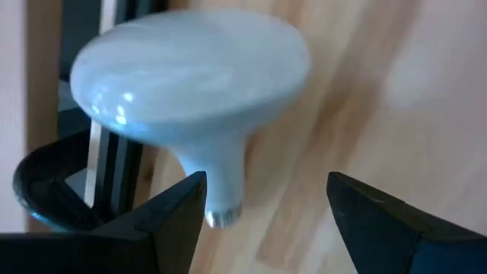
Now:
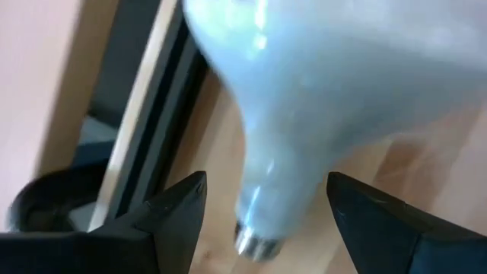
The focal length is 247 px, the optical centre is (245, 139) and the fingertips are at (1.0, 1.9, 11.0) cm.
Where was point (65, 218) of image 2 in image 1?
[62, 185]
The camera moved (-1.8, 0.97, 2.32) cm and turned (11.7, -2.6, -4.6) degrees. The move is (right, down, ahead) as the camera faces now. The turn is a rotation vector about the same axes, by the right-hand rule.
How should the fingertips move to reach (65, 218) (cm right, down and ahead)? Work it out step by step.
In image 1: (62, 185)
Lens distortion: small
With the camera's turn undone = (62, 185) rotated by (-11.7, 2.6, 4.6) degrees = (64, 222)
Parallax in y = 222 - 218 = 4 px, too small to triangulate
Depth by eye ~ 14.5 cm
Right of the camera = (x - centre x) * depth / focal length = (65 - 245) * 14.5 / 247 = -10.6 cm
Down from the camera = (y - centre y) * depth / focal length = (218 - 139) * 14.5 / 247 = 4.6 cm
From the fingertips = (right, down, depth) - fingertips = (-10.6, 4.6, 14.5) - (1.0, 1.9, 11.0) = (-11.6, 2.7, 3.5) cm
Between the fingers? no
